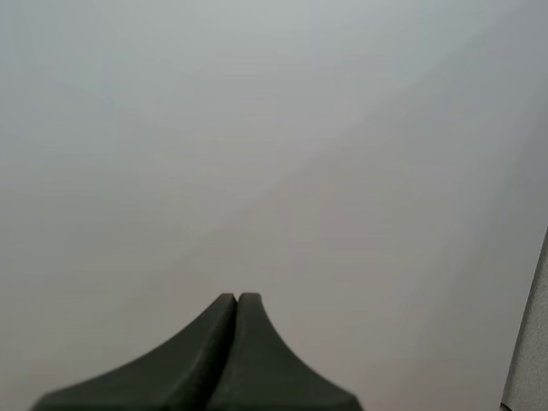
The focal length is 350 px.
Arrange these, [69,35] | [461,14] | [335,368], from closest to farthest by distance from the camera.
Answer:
[69,35] → [461,14] → [335,368]

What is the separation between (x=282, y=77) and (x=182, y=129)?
0.107 meters

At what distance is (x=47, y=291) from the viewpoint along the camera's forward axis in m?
0.363

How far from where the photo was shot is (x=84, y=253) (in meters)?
0.357

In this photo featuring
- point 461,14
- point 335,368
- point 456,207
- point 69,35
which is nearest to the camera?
point 69,35

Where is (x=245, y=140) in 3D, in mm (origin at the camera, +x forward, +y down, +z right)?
(347, -64, -28)

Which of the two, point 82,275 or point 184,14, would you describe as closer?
point 184,14

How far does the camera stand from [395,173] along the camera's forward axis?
37.3cm

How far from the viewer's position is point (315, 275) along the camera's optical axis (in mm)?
397

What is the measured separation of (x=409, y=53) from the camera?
1.122ft

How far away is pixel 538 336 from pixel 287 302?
33.0 cm

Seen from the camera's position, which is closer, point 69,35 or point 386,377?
point 69,35

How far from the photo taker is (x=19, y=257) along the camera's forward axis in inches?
13.75

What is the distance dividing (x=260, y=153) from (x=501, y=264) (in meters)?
0.324

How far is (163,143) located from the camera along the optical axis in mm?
338

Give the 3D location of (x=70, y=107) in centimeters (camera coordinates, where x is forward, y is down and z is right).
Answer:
(32.0, -8.9, -18.4)

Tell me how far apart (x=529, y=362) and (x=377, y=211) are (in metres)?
0.307

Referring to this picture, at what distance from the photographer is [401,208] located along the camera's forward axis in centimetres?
38.5

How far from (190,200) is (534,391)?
1.636ft

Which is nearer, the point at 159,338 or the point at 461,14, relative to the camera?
the point at 461,14

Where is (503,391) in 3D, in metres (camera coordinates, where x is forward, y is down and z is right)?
(0.484, 0.265, 0.326)

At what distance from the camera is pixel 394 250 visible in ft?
1.312

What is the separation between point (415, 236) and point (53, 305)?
0.402 m
